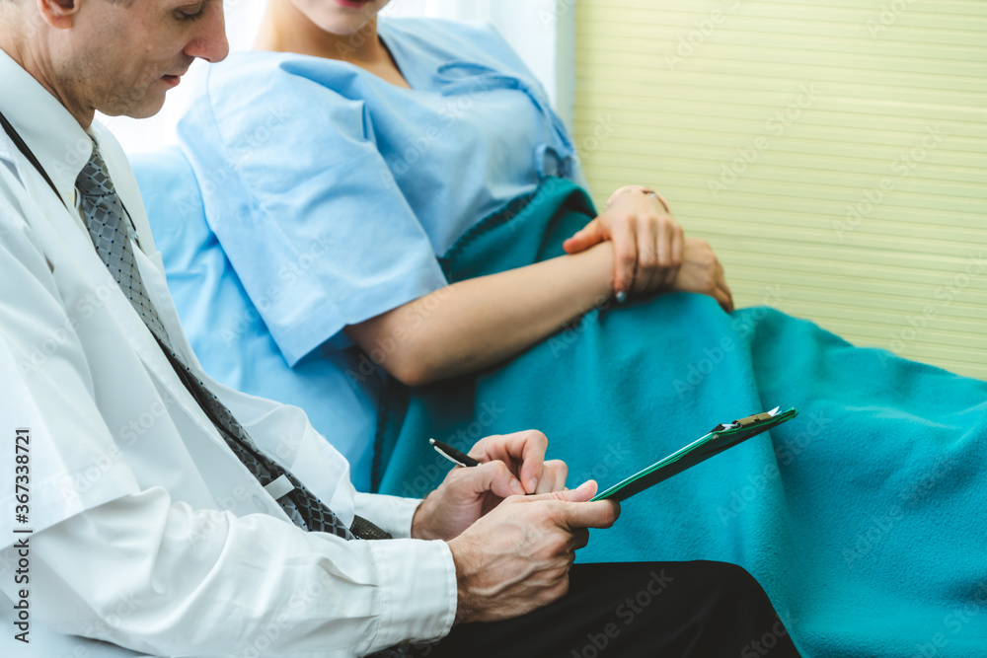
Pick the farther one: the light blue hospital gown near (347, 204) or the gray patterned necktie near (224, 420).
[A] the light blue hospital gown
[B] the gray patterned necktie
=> [A]
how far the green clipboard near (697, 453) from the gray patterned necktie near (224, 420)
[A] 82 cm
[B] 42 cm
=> [B]
